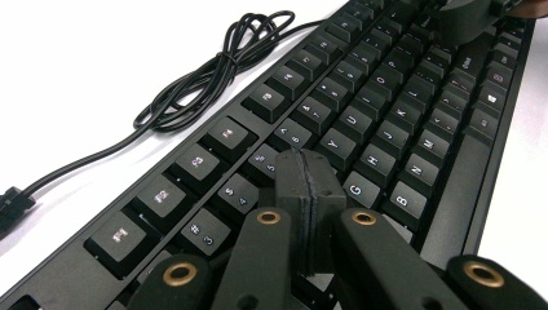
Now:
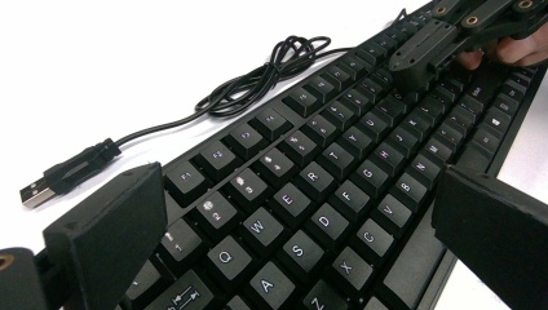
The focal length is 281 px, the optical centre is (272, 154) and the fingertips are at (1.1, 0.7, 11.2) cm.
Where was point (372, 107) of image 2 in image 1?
[353, 99]
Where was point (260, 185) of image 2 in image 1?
[221, 230]
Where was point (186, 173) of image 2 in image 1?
[120, 230]
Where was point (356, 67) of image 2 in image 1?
[327, 48]
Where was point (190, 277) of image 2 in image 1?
out of view
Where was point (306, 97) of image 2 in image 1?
[271, 96]
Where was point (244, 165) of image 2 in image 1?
[198, 205]
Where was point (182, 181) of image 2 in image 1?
[115, 244]
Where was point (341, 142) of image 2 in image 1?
[320, 151]
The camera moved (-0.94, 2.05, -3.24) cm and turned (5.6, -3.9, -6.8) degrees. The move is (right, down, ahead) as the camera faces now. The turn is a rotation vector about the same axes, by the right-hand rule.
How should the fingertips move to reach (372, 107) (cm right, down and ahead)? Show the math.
Match in image 1: (353, 99)
Lens distortion: small
Without the rotation = (353, 99) rotated by (-5.6, 3.9, 6.8) degrees = (377, 137)
Parallax in y = 137 − 107 = 30 px
Pixels from centre = 137 − 154 = -17 px
Depth = (focal length × move down − pixels from centre × move ahead) ÷ parallax = (281 × 2.05 − (-17) × (-3.24)) ÷ 30 = (576.05 − 55.08) ÷ 30 = 520.97 ÷ 30 = 17.4 cm
Right of the camera = (x − centre x) × depth ÷ focal length = (372 − 272) × 17.4 ÷ 281 = 6.2 cm
Down from the camera = (y − centre y) × depth ÷ focal length = (107 − 154) × 17.4 ÷ 281 = -2.9 cm
Offset = (right, down, depth) − fingertips = (6.2, -2.9, 17.4) − (1.1, 0.7, 11.2) = (5.1, -3.6, 6.2) cm
Between the fingers? no
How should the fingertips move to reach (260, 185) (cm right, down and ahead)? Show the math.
Match in image 1: (221, 230)
Lens distortion: small
Without the rotation = (221, 230) rotated by (-5.6, 3.9, 6.8) degrees = (229, 254)
Parallax in y = 254 − 185 = 69 px
Pixels from centre = 254 − 154 = 100 px
Depth = (focal length × move down − pixels from centre × move ahead) ÷ parallax = (281 × 2.05 − 100 × (-3.24)) ÷ 69 = (576.05 − (-324)) ÷ 69 = 900.05 ÷ 69 = 13.0 cm
Right of the camera = (x − centre x) × depth ÷ focal length = (260 − 272) × 13.0 ÷ 281 = -0.6 cm
Down from the camera = (y − centre y) × depth ÷ focal length = (185 − 154) × 13.0 ÷ 281 = 1.4 cm
Offset = (right, down, depth) − fingertips = (-0.6, 1.4, 13.0) − (1.1, 0.7, 11.2) = (-1.7, 0.7, 1.8) cm
Between the fingers? maybe
